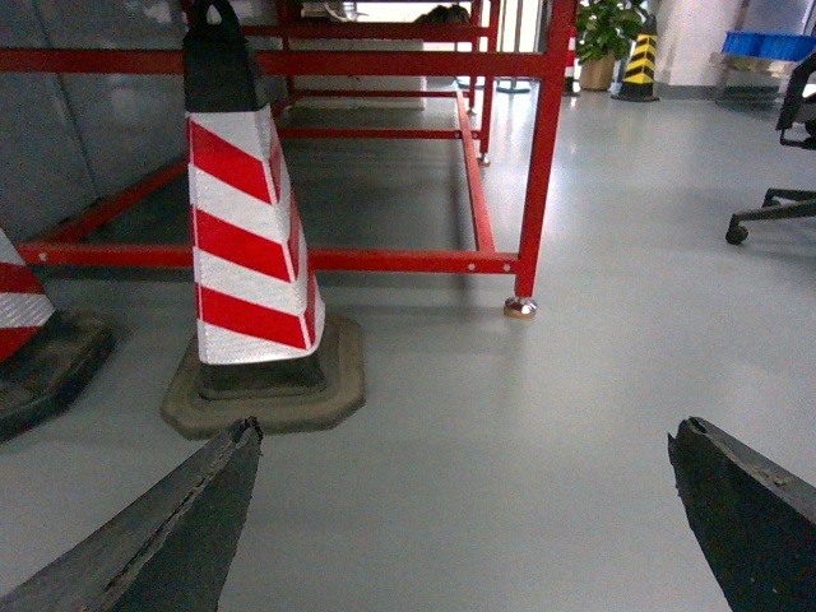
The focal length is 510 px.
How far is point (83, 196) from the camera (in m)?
1.590
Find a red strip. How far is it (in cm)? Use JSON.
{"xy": [222, 160], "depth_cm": 76.0}
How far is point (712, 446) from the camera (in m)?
0.085
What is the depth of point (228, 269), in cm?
82.7
